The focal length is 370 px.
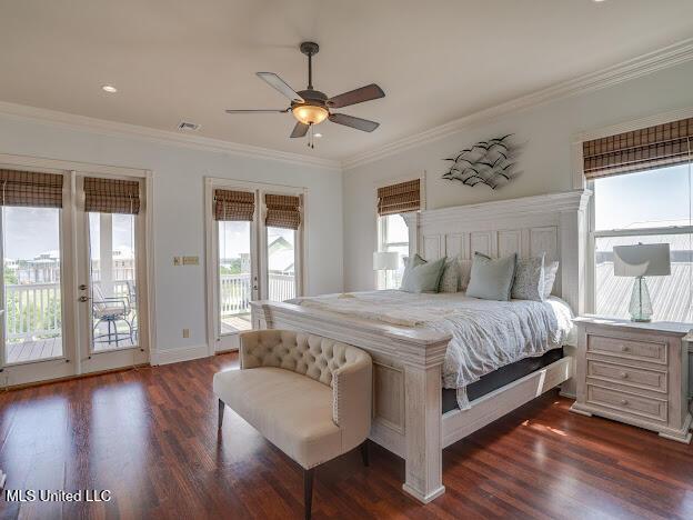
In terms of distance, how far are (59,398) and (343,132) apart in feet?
13.4

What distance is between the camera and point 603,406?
284cm

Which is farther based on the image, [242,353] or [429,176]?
[429,176]

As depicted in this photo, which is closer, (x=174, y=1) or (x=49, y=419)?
(x=174, y=1)

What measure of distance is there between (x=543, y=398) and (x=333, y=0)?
3.53m

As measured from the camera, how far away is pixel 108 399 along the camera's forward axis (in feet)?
11.2

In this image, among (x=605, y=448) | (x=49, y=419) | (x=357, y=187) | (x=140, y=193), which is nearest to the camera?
(x=605, y=448)

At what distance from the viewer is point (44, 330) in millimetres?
3936

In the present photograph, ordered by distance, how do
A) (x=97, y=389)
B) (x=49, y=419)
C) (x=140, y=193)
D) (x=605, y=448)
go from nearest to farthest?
(x=605, y=448) < (x=49, y=419) < (x=97, y=389) < (x=140, y=193)

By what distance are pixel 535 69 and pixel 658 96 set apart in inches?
37.4

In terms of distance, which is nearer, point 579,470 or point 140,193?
point 579,470

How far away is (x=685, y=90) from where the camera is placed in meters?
2.79

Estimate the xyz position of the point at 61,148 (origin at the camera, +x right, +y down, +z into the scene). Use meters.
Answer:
(-3.03, -1.19, 3.92)

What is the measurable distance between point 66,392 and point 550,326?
4507 millimetres

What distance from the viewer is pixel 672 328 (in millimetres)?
2604

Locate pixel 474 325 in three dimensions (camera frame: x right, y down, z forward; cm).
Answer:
(83, 42, 238)

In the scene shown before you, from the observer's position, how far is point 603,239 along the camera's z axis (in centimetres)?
333

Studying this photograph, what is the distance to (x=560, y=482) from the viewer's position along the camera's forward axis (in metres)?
2.09

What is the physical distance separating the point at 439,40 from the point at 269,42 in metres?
1.22

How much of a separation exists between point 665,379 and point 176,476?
3.30 metres

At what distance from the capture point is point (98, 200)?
13.6ft

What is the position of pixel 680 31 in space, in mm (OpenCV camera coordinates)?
(2349, -1606, 2588)

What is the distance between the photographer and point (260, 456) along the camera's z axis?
2.42m
